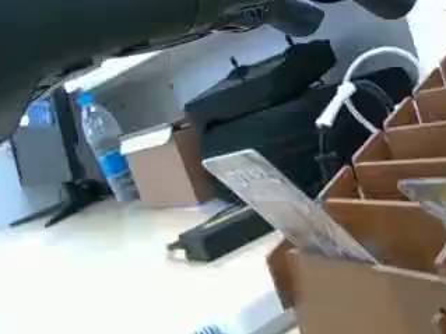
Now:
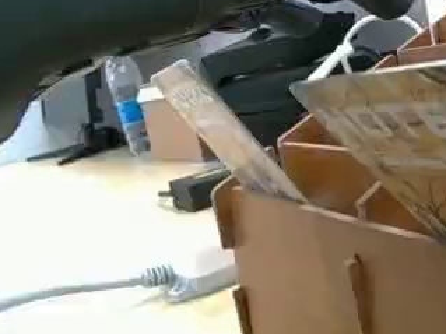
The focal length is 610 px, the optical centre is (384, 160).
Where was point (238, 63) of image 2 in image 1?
[225, 105]
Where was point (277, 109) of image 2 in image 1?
[270, 146]
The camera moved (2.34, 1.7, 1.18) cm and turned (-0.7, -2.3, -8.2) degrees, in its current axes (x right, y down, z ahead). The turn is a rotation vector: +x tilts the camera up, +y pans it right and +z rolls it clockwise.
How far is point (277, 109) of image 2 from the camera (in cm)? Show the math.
Match in image 1: (270, 146)
Lens distortion: small
Without the rotation = (270, 146) rotated by (0.7, 2.3, 8.2) degrees = (299, 124)
Disparity in x = 299 - 277 = 22 px
Pixels from centre = 299 - 384 = -85 px
Depth = (focal length × move right - pixels from centre × move ahead) / disparity = (610 × 2.34 - (-85) × 1.18) / 22 = (1427.4 - (-100.3)) / 22 = 1527.7 / 22 = 69.4 cm
